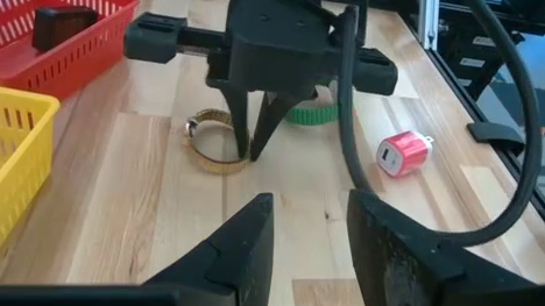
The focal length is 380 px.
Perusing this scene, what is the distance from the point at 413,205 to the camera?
12.01 inches

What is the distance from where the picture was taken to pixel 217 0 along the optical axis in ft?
1.621

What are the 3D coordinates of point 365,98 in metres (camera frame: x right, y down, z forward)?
(0.099, -0.059, 0.399)

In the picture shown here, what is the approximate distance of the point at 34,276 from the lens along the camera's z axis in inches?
8.40

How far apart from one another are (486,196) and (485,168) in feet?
0.127

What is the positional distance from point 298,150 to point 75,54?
0.193m

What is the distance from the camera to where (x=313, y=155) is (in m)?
0.324

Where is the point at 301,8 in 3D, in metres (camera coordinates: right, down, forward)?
(0.017, -0.084, 0.217)

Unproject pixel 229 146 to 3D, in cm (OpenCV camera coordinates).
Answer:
(-3.5, -0.6, 31.3)

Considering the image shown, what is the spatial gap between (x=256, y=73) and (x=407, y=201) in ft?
0.590

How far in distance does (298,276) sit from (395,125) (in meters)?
0.201

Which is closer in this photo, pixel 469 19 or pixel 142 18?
pixel 142 18

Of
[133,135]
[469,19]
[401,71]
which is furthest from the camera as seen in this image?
[469,19]

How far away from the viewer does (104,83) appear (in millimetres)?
338

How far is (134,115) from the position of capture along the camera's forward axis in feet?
1.040

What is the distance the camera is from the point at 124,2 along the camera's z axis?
0.345m

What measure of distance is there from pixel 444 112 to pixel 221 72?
0.273 meters

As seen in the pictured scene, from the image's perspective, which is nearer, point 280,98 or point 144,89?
point 280,98

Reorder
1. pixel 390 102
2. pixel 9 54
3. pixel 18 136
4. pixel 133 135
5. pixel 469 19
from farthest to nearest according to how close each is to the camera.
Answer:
pixel 469 19
pixel 390 102
pixel 9 54
pixel 133 135
pixel 18 136

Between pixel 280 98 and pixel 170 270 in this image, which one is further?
pixel 280 98

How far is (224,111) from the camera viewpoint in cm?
32.7

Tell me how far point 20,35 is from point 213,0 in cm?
23.1

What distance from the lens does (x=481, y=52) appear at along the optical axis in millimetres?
631
